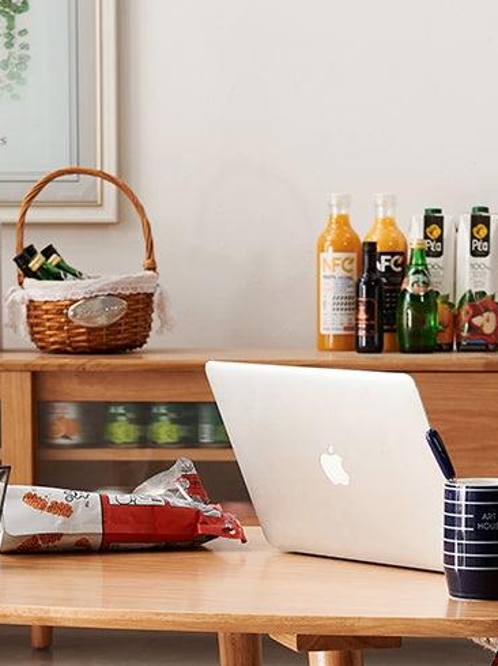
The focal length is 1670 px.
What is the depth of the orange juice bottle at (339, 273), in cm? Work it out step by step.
Edges: (339, 195), (337, 352)
True size ≈ 31.5 cm
Apparent size = √((339 - 337)² + (352 - 195)²) = 157 px
Depth = focal length · true size / apparent size = 1670 · 31.5 / 157 = 335.1 cm
